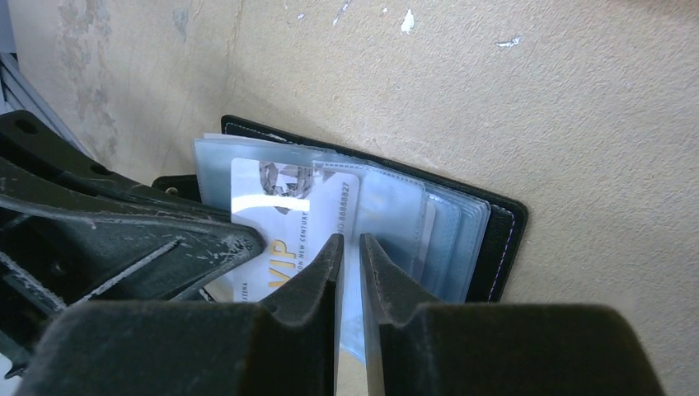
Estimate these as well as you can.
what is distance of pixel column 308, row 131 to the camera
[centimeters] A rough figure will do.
17 cm
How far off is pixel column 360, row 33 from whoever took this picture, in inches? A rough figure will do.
5 in
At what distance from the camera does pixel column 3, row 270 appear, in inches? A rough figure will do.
5 in
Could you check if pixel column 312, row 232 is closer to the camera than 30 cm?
yes
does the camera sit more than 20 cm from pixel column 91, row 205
no
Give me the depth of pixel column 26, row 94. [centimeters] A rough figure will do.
43 cm
